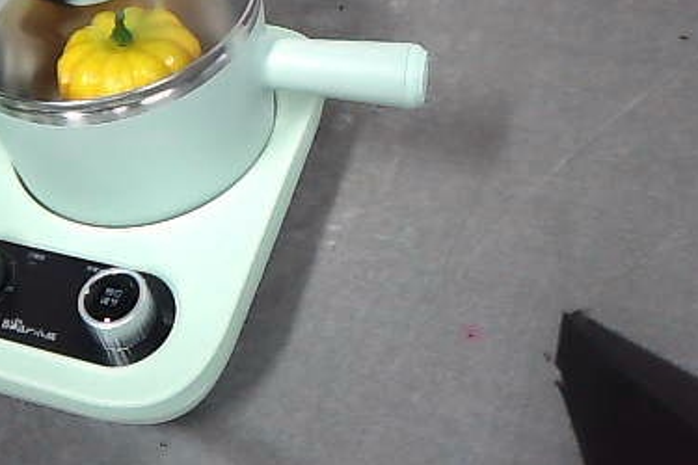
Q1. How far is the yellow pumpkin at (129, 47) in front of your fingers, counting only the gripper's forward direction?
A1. Still 33.5 centimetres.

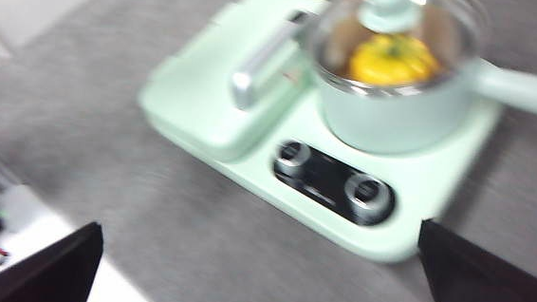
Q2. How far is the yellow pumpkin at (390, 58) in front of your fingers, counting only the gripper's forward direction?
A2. Still 32.0 centimetres.

